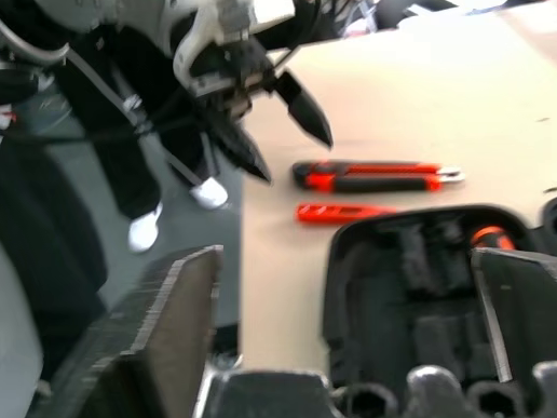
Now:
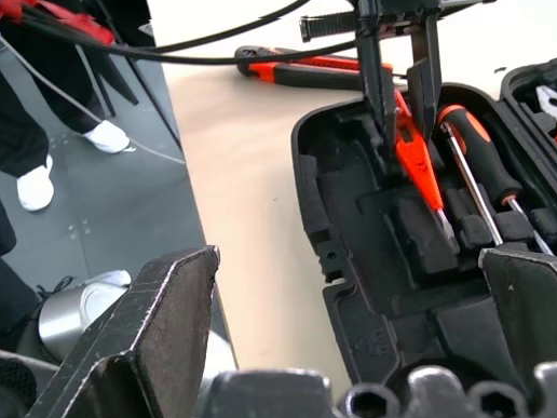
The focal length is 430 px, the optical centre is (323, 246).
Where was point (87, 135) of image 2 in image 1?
[193, 191]
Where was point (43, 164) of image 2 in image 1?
[153, 211]
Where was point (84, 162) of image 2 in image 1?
[186, 214]
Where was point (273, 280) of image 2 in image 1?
hidden
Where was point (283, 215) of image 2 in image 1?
[314, 313]
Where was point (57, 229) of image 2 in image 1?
hidden
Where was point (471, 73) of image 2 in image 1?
[522, 192]
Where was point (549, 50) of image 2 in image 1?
out of view
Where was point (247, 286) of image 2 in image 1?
hidden
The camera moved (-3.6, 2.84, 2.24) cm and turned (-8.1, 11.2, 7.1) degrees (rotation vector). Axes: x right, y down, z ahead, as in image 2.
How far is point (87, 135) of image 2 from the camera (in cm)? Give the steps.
Same point in image 1: (193, 191)
Lens distortion: small
With the camera's turn undone = (193, 191) rotated by (8.1, -11.2, -7.1) degrees = (78, 144)
Disparity in x = 78 - 87 = -9 px, too small to triangulate
Depth by eye ≈ 143.5 cm
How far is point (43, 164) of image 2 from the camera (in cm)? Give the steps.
Same point in image 1: (153, 211)
Lens distortion: small
With the camera's turn undone = (153, 211) rotated by (8.1, -11.2, -7.1) degrees = (34, 171)
Disparity in x = 34 - 43 = -9 px, too small to triangulate
Depth by eye ≈ 140.0 cm
